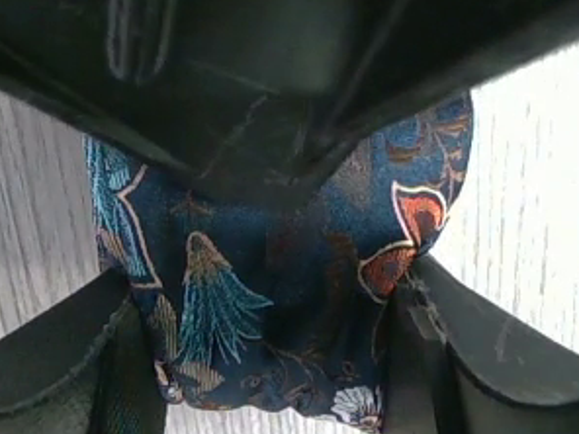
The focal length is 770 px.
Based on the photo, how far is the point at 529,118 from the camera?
0.159 m

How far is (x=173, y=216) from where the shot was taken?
107 mm

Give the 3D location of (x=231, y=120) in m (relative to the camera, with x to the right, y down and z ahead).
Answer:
(-0.006, -0.010, 0.076)

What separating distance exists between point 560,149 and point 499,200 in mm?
17

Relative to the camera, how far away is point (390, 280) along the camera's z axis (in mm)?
112

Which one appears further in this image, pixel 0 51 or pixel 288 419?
pixel 288 419

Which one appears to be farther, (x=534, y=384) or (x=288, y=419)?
(x=288, y=419)

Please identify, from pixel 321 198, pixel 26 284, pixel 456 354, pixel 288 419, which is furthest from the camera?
pixel 288 419

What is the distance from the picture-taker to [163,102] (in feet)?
0.236

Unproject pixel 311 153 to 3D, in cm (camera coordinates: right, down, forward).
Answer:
(0.2, -0.7, 8.4)

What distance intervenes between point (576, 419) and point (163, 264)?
7.2cm

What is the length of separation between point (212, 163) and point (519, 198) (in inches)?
3.92

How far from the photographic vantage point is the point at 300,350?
11.6 cm

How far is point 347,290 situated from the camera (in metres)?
0.114

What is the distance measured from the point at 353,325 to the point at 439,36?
0.069m

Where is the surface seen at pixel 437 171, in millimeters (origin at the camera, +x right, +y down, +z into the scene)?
(21, -7, 111)

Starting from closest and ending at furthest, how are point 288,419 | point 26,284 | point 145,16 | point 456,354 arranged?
point 145,16 < point 456,354 < point 26,284 < point 288,419

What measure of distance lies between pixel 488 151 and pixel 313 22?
109 mm

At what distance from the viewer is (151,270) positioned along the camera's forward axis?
0.357 feet

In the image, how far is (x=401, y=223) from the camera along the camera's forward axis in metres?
0.112

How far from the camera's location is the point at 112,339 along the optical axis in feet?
0.297

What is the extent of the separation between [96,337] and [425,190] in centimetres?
5.0

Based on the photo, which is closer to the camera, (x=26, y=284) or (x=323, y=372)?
(x=323, y=372)
